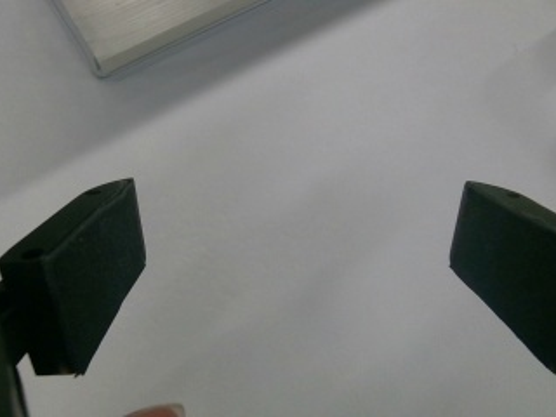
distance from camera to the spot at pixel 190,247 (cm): 19
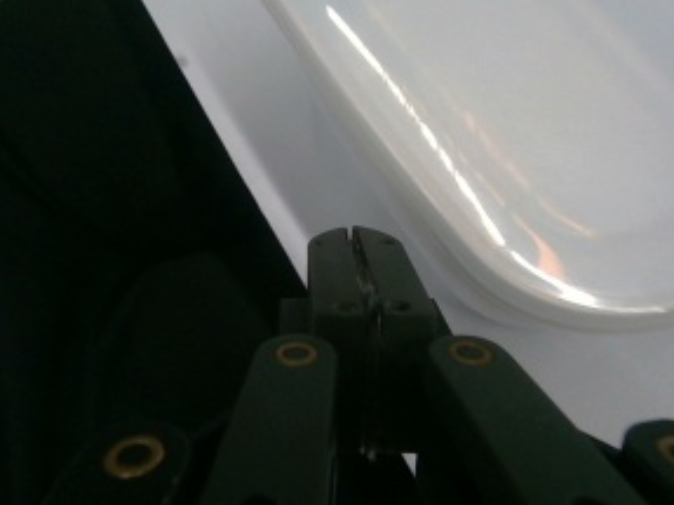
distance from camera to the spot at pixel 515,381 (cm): 6
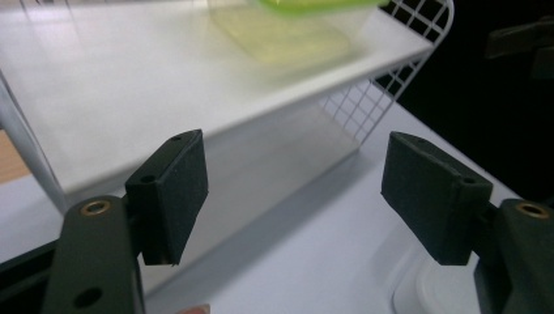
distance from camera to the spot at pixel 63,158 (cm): 13
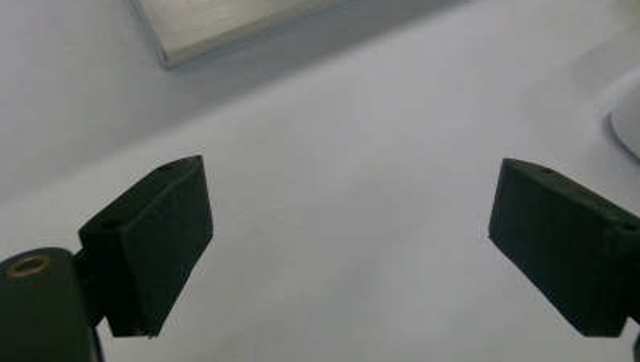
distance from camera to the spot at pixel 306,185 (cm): 20
